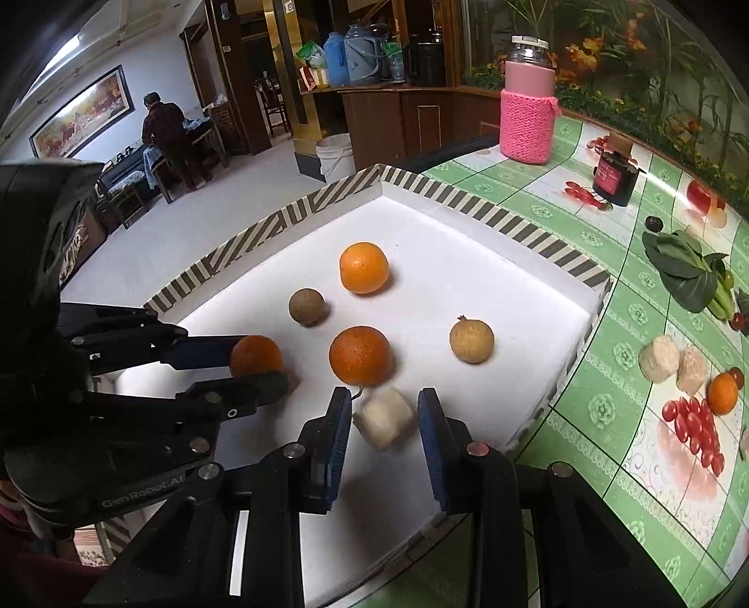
Input: Tell me the width of the small brown fruit at 305,305 in the real world.
Output: About 24mm.
Input: distance from camera to the small brown fruit at 305,305?
Output: Roughly 171mm from the viewpoint.
Input: What is the Euclidean distance between the small tan fruit at 472,338 and the small brown fruit at 305,305?
Output: 99mm or so.
Input: Please tell me the depth of the small tan fruit at 472,338 as seen from the camera.
Output: Roughly 139mm from the viewpoint.
